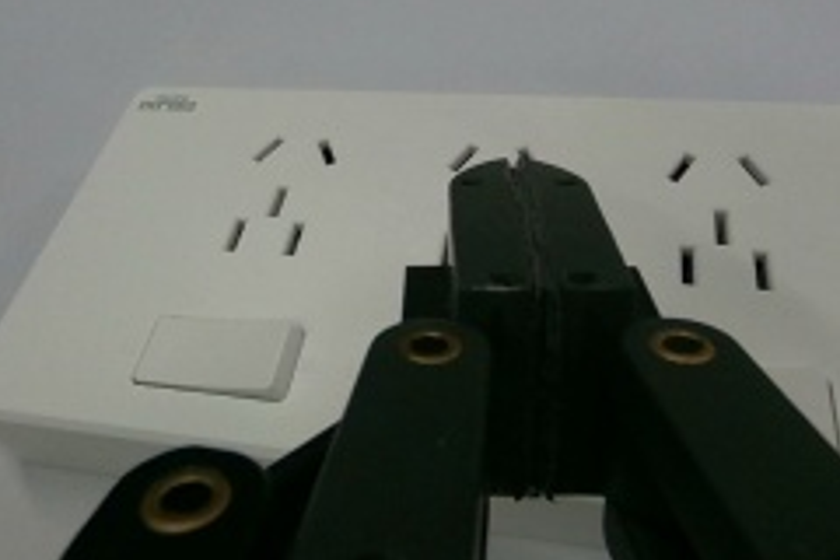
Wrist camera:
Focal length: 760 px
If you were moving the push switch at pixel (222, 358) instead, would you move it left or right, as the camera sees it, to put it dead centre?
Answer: right
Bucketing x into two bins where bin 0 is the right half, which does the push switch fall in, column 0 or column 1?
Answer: column 1
